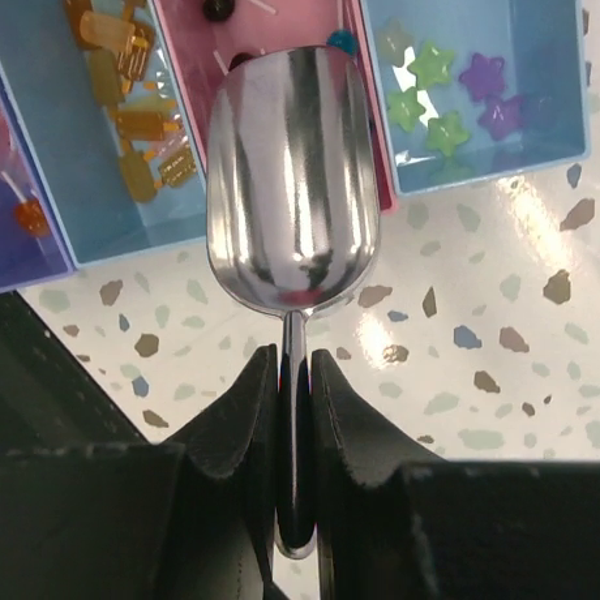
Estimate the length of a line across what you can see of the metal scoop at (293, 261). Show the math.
True span ≈ 13.3 cm
Endpoints: (293, 50), (293, 557)
Span in the image = 557 - 50 = 507 px
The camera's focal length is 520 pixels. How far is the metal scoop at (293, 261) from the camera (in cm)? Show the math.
Depth = focal length × true span / span in the image = 520 × 13.3 / 507 = 13.6 cm
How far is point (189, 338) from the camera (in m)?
0.323
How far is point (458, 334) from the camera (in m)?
0.298
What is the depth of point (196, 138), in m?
0.209
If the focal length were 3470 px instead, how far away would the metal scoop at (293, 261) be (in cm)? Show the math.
Depth = focal length × true span / span in the image = 3470 × 13.3 / 507 = 91.0 cm
